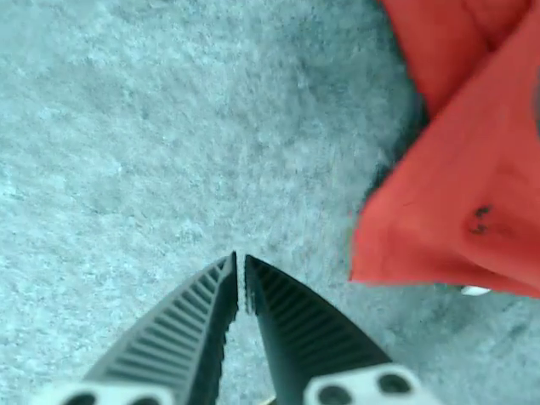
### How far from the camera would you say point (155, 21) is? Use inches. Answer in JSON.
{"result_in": 6.3}

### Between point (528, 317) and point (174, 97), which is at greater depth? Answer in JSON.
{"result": "point (528, 317)"}

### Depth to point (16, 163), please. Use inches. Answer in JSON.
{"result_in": 7.2}

